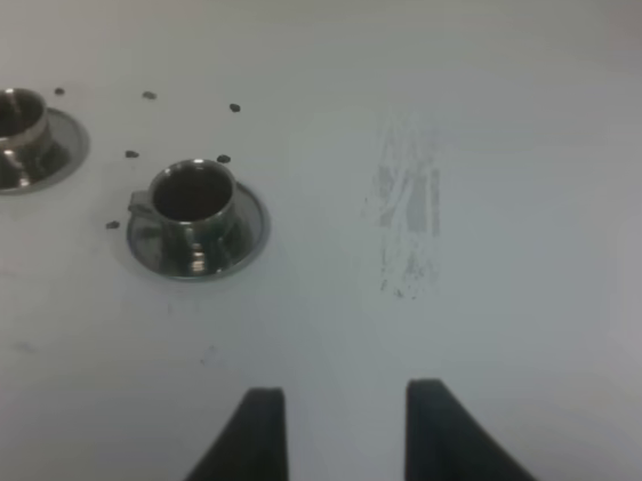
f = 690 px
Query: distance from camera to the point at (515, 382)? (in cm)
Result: 40.9 cm
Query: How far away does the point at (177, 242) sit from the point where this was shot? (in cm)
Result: 45.3 cm
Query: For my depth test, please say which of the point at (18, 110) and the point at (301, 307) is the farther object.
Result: the point at (18, 110)
